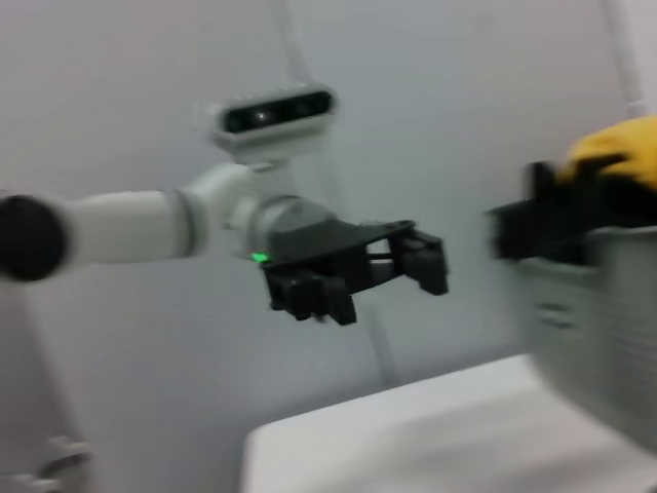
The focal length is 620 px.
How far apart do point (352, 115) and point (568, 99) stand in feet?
0.91

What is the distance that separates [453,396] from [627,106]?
16.79 inches

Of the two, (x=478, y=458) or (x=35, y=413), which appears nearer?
(x=478, y=458)

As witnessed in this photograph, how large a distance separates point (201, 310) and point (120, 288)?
9.9 centimetres

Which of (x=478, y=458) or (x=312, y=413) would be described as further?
(x=312, y=413)

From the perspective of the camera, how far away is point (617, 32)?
77.7 centimetres

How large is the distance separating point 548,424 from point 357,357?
0.835 ft

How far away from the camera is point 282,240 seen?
47.9 cm

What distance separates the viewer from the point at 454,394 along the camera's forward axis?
0.77 m

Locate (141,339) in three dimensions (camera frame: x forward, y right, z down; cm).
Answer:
(76.2, -23.7, 11.2)

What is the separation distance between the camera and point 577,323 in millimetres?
621

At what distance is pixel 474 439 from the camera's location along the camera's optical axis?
65.5 centimetres

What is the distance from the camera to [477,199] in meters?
0.79

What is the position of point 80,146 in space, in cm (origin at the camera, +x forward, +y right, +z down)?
(72.6, -29.5, -11.8)

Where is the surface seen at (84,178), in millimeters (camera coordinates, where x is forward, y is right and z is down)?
(736, -294, -82)

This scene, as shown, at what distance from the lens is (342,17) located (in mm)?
739

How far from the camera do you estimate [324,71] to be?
0.75 meters

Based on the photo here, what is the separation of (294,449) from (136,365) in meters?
0.23

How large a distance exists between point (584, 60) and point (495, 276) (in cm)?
29.3

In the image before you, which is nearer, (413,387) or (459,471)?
(459,471)

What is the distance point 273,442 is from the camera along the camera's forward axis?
0.75 meters
